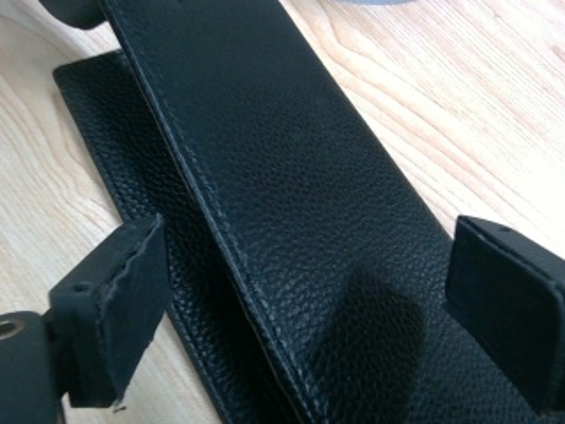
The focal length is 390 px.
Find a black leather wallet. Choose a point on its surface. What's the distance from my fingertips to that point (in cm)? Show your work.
Where the fingertips would meet: at (305, 234), depth ≈ 11.2 cm
Black leather wallet: at (235, 145), depth ≈ 10.0 cm
Ahead = object depth − fingertip depth = 10.0 − 11.2 = -1.2 cm
Right of the fingertips ≈ -1.9 cm
Down from the fingertips ≈ -2.4 cm
Total distance = √(ahead² + right² + down²) = √((-1.2)² + (-1.9)² + (-2.4)²) = 3.3 cm
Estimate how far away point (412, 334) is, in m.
0.093
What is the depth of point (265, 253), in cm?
9.0
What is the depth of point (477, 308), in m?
0.085
